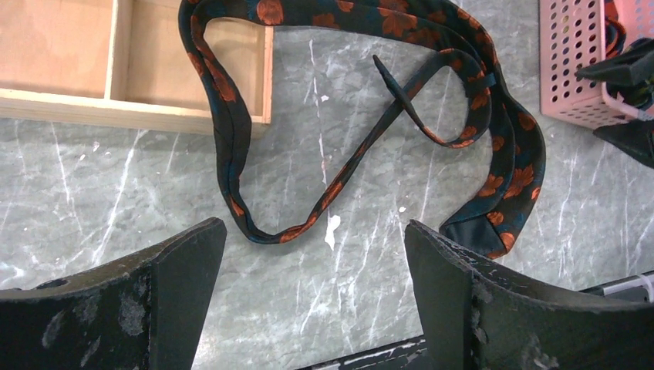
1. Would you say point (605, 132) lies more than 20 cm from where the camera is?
yes
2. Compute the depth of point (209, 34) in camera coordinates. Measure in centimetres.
30 cm
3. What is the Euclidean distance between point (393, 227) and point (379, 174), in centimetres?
6 cm
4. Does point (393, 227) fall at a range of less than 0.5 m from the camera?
yes
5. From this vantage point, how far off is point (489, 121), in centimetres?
38 cm
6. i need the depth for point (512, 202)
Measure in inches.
14 in
